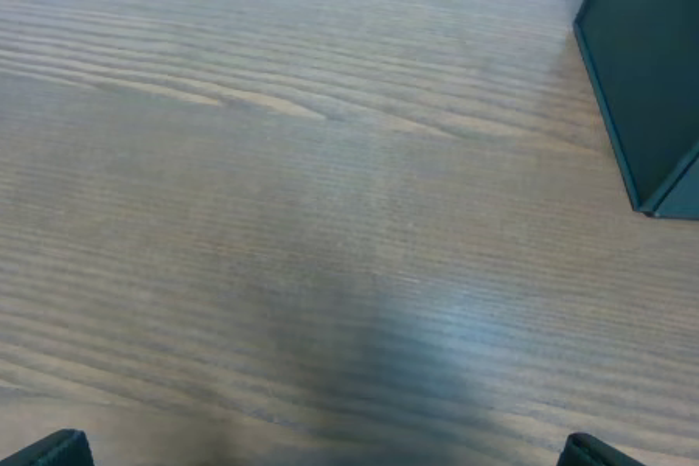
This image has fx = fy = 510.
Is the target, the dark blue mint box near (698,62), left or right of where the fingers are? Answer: right
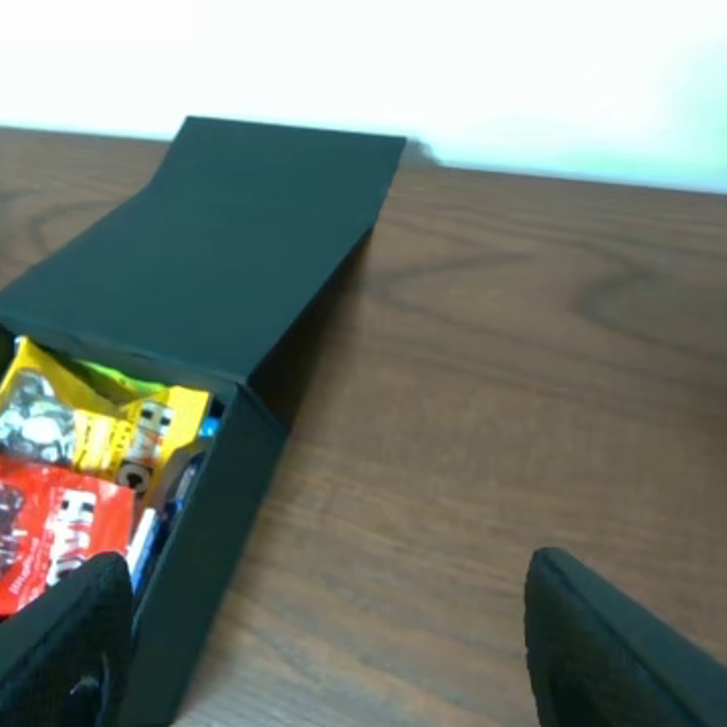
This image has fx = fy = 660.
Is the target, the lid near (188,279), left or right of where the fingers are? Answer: left
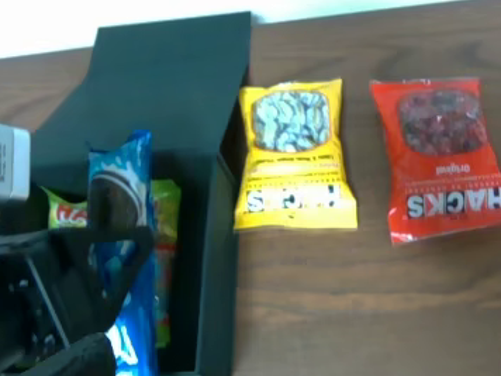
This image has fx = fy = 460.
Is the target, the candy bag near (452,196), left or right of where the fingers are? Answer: right
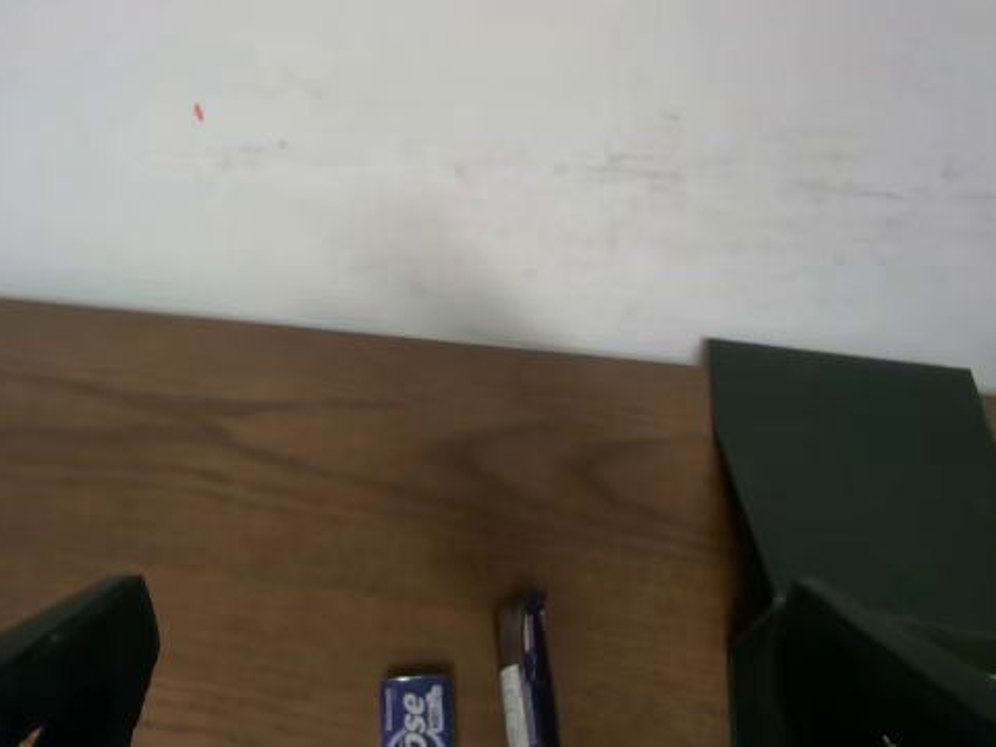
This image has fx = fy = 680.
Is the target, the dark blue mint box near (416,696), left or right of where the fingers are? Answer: left
